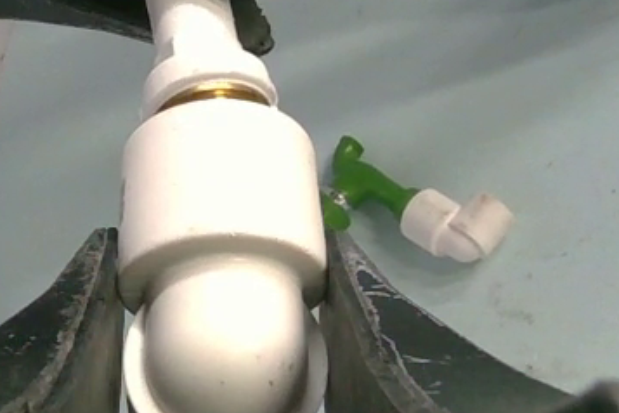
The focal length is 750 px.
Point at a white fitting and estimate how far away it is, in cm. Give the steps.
Position in the image: (458, 231)
Endpoints: (400, 221), (507, 231)
Apparent span = √((507 - 400)² + (231 - 221)²) = 107 px
True span ≈ 6.8 cm
Depth = focal length · true span / apparent span = 750 · 6.8 / 107 = 47.7 cm
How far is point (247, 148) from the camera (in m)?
0.127
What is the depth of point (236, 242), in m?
0.117
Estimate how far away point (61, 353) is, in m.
0.086
